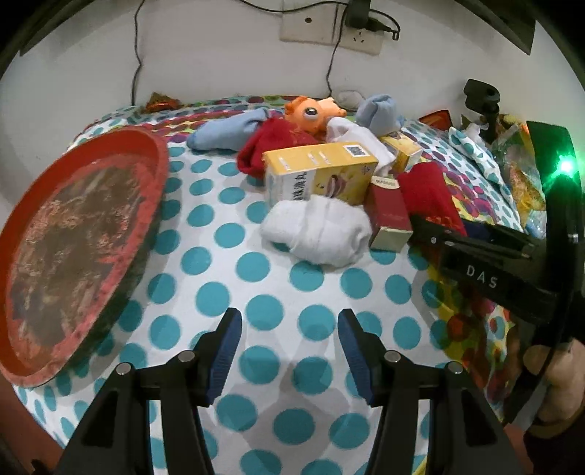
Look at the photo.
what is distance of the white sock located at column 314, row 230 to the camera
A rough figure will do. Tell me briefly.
The white sock located at column 314, row 230 is at a depth of 5 in.
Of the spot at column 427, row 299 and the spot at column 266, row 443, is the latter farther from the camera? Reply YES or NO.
NO
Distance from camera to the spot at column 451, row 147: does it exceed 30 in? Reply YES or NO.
NO
